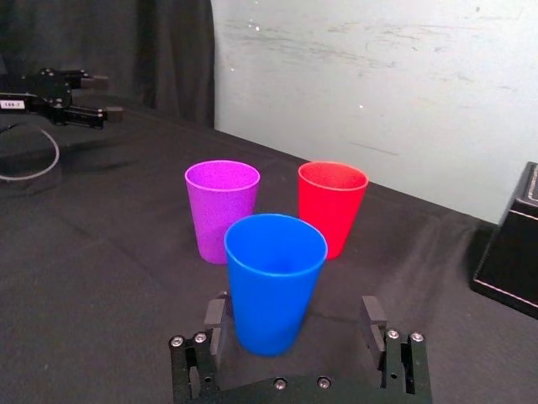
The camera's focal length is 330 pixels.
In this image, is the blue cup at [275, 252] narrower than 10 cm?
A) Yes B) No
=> A
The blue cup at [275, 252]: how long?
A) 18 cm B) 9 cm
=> B
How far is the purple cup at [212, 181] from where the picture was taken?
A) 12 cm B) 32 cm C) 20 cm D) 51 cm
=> B
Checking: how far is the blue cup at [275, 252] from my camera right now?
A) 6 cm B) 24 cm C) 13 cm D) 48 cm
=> B
